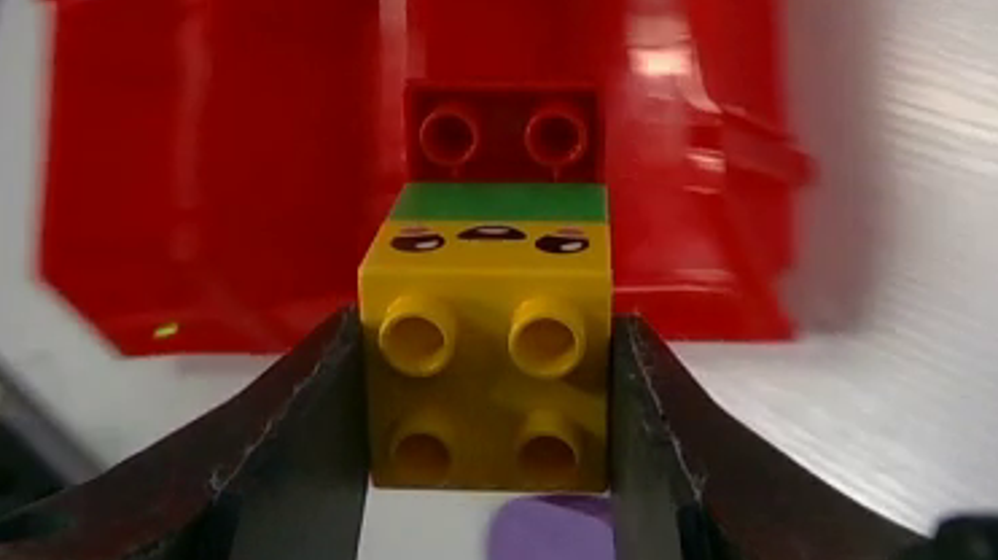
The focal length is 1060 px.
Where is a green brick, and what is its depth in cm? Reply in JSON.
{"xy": [429, 203], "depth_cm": 15.7}
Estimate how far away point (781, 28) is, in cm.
36.7
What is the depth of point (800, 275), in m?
0.353
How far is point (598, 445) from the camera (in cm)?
13.6
